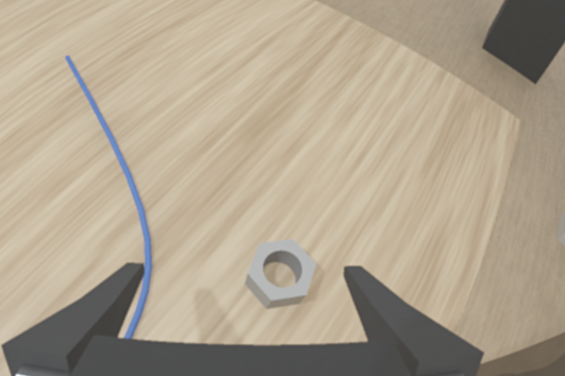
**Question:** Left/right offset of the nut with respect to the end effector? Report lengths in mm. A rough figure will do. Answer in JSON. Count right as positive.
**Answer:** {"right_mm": 24}

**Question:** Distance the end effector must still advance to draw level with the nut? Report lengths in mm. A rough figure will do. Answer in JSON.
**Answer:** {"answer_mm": 52}

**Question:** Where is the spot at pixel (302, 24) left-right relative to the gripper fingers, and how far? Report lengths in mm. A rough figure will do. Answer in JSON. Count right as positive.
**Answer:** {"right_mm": 54}

